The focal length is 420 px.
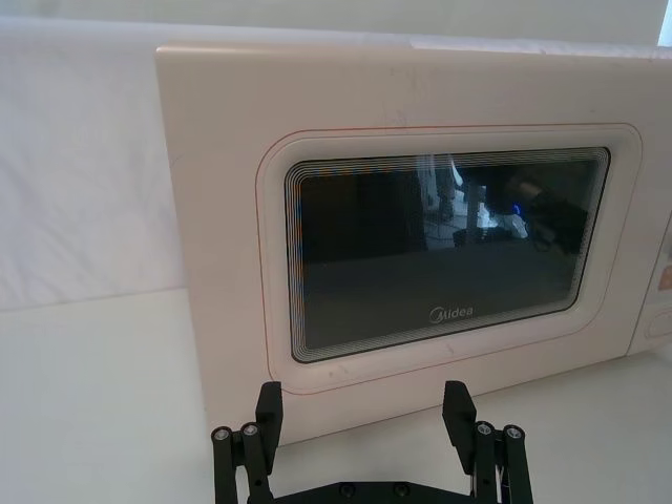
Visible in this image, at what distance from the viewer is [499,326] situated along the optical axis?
0.304 m

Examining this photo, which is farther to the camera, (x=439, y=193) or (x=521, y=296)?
(x=521, y=296)

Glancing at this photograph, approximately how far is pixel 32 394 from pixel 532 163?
0.415 metres

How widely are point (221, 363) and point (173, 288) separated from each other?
0.316 metres

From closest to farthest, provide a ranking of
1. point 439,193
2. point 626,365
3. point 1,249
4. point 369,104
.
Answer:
point 369,104 < point 439,193 < point 626,365 < point 1,249

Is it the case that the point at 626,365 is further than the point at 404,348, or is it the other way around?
the point at 626,365

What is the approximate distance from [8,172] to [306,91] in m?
0.387

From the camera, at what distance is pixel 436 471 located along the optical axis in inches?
10.49

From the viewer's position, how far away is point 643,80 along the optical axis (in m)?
0.257

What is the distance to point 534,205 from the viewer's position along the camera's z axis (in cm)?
27.3

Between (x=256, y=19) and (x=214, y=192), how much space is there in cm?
42.3

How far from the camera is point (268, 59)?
0.597 feet

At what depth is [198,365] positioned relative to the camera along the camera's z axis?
9.01 inches

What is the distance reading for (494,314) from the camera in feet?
0.985

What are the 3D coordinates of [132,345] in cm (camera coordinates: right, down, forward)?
(-19.9, 9.1, 39.9)

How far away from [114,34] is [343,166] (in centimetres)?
33.7

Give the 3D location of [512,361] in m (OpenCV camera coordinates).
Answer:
(0.133, 0.085, 0.319)

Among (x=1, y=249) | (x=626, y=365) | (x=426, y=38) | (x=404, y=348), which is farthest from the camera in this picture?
(x=426, y=38)

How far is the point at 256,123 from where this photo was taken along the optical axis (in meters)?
0.190

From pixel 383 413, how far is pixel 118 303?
13.53 inches

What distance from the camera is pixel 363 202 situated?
0.230 metres

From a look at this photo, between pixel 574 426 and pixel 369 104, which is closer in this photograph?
pixel 369 104

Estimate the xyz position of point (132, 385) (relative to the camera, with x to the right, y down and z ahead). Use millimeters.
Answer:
(-173, 112, 346)
